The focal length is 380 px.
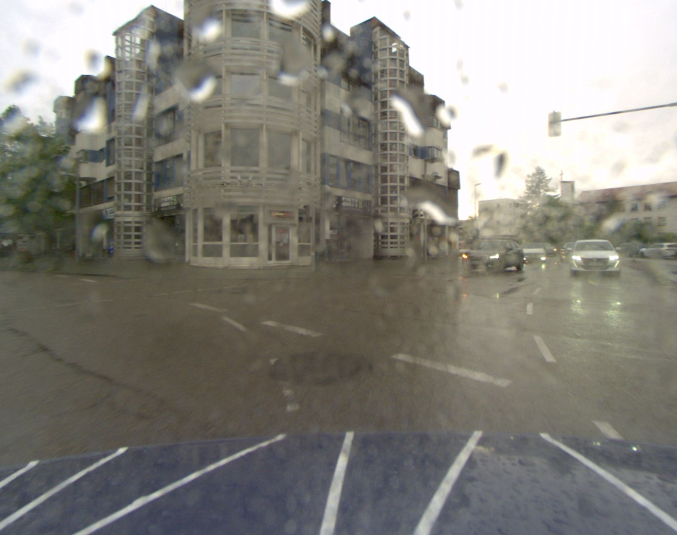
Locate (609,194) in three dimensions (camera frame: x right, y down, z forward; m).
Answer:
(50.13, -13.56, 67.40)

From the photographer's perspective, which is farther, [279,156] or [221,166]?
[279,156]

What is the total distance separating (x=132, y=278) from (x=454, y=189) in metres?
31.8

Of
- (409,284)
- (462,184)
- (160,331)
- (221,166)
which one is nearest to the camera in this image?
(160,331)

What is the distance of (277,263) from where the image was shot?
2012cm

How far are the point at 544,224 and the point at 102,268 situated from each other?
229 feet

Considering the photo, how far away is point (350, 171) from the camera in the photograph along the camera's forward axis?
27544 millimetres

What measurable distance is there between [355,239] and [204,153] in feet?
39.3

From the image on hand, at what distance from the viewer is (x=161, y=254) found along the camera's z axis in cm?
2776

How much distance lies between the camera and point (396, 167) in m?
29.9

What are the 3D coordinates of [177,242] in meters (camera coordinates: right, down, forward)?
(-10.69, -1.73, 25.59)

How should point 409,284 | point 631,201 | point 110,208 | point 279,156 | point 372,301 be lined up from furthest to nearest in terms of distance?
1. point 631,201
2. point 110,208
3. point 279,156
4. point 409,284
5. point 372,301

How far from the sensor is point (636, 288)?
1048cm

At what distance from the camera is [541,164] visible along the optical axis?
241 feet

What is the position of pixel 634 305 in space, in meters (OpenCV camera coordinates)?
(6.48, 0.80, 8.13)

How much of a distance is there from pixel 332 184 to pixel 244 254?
8.70 metres

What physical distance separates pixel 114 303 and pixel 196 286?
3567 millimetres

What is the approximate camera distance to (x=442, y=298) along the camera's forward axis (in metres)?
9.65

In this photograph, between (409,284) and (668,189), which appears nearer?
(409,284)

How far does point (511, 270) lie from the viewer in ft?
54.9

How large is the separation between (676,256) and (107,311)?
132 ft

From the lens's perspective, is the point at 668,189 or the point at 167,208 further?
the point at 668,189

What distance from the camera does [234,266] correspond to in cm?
1965
